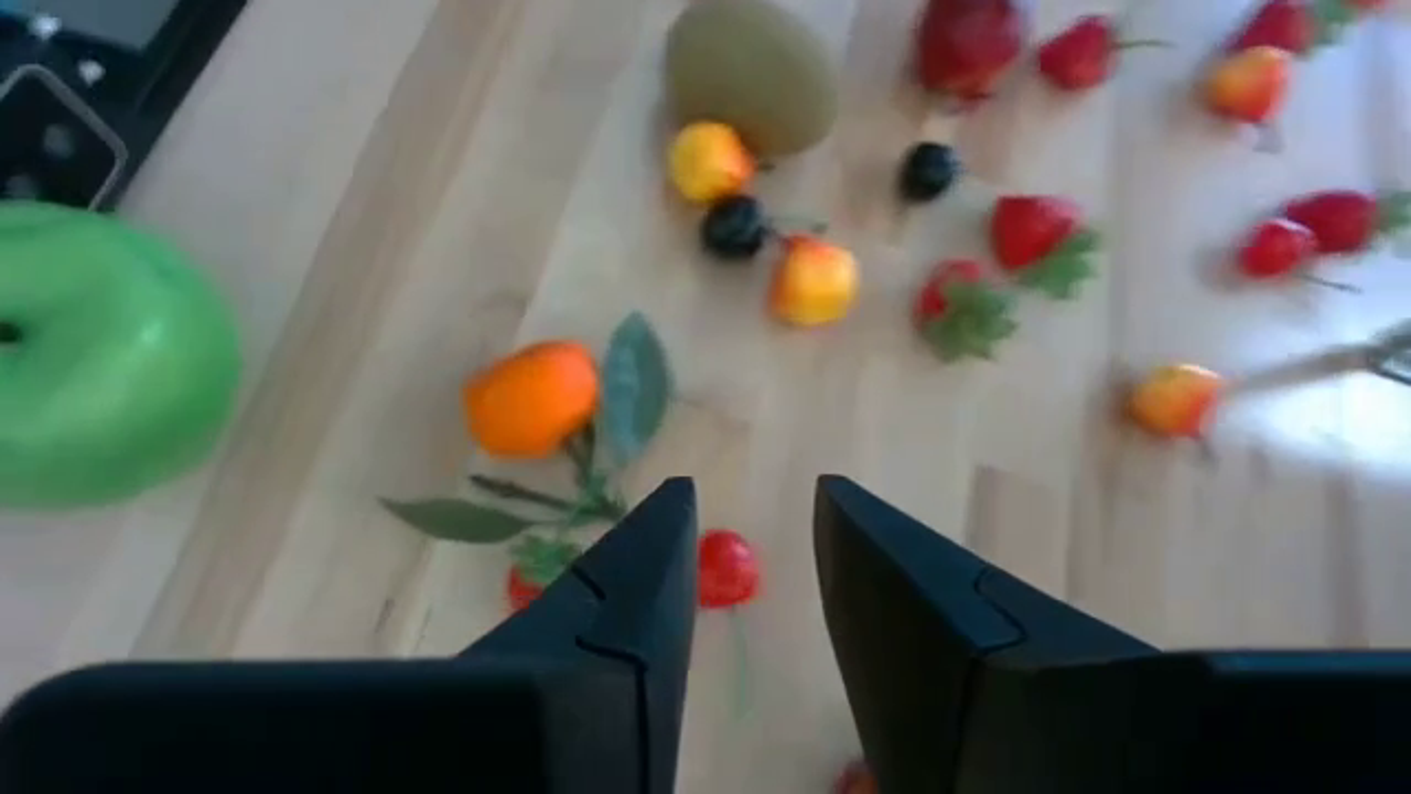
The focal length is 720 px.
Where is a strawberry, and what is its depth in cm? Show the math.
Pixel: (1041, 239)
Endpoints: (990, 230), (1088, 255)
Apparent span = √((1088 - 990)² + (255 - 230)²) = 101 px
True span ≈ 3.9 cm
Depth = focal length · true span / apparent span = 720 · 3.9 / 101 = 27.8 cm
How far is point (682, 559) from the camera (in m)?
0.08
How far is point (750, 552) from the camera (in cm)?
23.2
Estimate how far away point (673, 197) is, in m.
0.28
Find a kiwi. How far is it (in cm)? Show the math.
Pixel: (752, 78)
Endpoints: (669, 79), (836, 79)
Apparent span = 836 - 669 = 167 px
True span ≈ 6.4 cm
Depth = focal length · true span / apparent span = 720 · 6.4 / 167 = 27.6 cm
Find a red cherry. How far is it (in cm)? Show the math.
Pixel: (728, 561)
Endpoints: (729, 530), (729, 607)
Apparent span = 607 - 530 = 77 px
True span ≈ 2.4 cm
Depth = focal length · true span / apparent span = 720 · 2.4 / 77 = 22.4 cm
